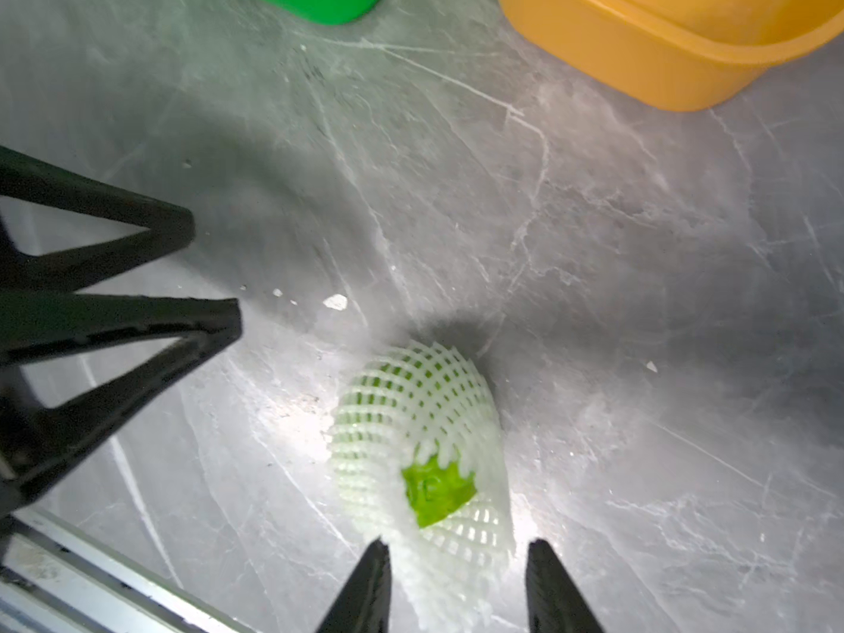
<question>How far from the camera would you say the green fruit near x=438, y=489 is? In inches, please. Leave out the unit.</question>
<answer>6.5</answer>
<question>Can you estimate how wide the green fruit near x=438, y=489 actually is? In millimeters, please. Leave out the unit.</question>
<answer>30</answer>
